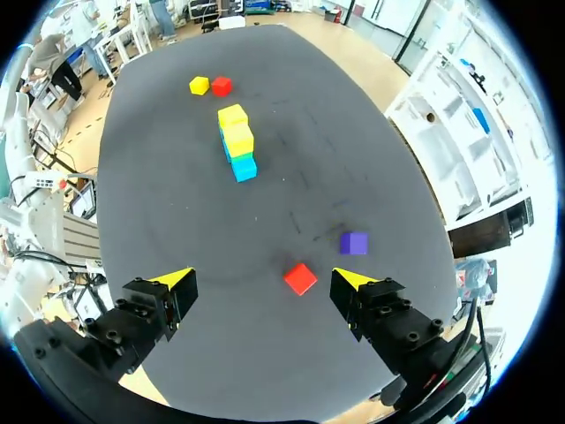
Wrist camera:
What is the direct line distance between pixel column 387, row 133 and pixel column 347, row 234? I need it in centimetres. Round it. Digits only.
28

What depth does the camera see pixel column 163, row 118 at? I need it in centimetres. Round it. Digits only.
31

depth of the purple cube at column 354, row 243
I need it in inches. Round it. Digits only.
9

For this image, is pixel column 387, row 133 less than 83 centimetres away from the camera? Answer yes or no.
yes

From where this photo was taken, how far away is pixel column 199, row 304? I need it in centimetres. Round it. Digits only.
23

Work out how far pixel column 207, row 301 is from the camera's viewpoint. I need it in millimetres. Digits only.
228

